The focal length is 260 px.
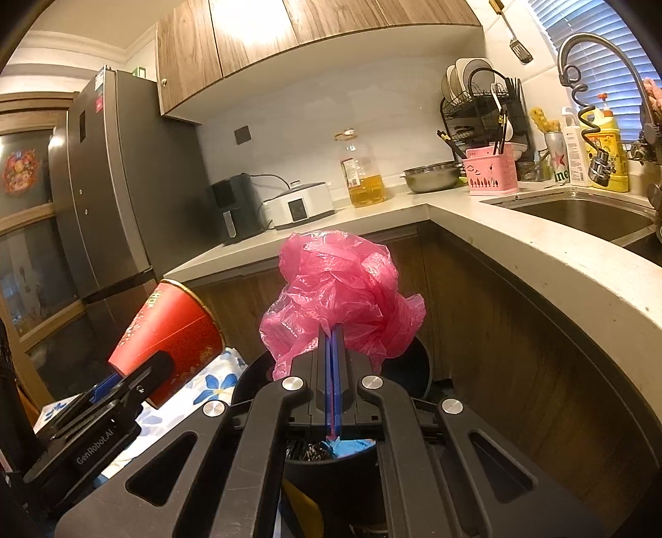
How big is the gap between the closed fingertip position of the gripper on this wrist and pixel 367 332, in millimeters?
19

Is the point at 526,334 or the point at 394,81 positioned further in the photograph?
the point at 394,81

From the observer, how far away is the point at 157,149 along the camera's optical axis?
2.849ft

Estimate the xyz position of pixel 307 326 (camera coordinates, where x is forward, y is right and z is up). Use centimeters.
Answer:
(12.1, -1.1, -2.7)

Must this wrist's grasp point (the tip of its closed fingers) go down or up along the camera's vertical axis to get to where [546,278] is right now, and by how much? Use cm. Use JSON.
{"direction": "up", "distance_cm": 2.9}

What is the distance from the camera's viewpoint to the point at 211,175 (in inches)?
50.35

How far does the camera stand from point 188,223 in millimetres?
1066

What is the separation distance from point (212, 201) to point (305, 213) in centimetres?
48.4

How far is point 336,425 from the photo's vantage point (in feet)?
0.22

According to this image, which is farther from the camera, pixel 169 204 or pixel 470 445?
pixel 169 204

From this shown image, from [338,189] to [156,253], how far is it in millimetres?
889

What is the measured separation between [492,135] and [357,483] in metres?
1.07

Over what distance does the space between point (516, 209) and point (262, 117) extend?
124.5 centimetres

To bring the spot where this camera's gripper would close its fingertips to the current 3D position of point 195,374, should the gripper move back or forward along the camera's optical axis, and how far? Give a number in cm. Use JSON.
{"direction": "forward", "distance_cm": 3.8}

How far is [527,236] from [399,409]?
0.915 ft

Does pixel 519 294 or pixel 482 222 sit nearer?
pixel 519 294

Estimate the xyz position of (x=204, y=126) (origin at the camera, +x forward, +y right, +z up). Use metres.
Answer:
(1.188, -0.727, 0.838)

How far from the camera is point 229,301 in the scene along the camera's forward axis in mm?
877

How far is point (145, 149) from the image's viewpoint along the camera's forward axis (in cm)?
79.2

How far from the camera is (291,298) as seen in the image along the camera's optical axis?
0.436ft

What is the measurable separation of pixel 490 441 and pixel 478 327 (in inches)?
21.28

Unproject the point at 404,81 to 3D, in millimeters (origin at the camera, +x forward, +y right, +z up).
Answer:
(1001, 380, 967)

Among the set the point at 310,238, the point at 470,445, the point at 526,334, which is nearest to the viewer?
the point at 470,445

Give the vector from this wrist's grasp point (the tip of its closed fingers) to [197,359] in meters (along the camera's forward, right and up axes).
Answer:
(0.037, -0.100, -0.030)

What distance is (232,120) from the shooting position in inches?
45.99

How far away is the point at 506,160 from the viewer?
0.50 m

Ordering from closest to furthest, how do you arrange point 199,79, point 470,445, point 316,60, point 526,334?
1. point 470,445
2. point 526,334
3. point 199,79
4. point 316,60
